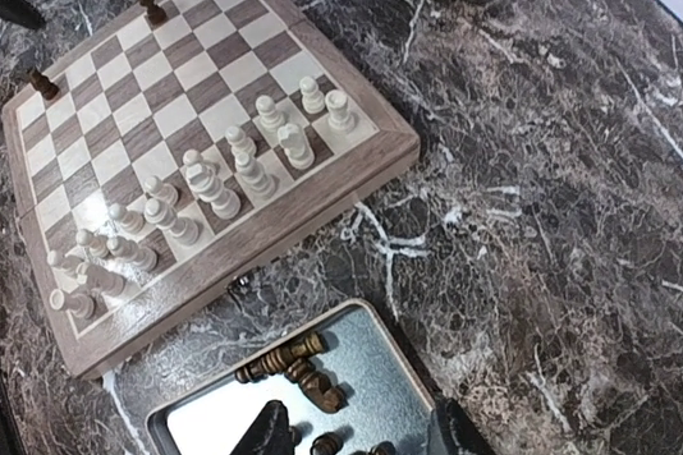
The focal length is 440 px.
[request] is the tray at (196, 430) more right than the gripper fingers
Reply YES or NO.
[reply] NO
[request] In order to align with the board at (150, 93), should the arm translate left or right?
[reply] left
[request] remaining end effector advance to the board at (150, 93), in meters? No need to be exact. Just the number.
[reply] 0.26
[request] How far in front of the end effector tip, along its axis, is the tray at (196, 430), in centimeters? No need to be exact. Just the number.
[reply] 9
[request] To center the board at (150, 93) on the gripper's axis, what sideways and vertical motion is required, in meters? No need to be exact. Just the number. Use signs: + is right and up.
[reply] [-0.17, 0.03]
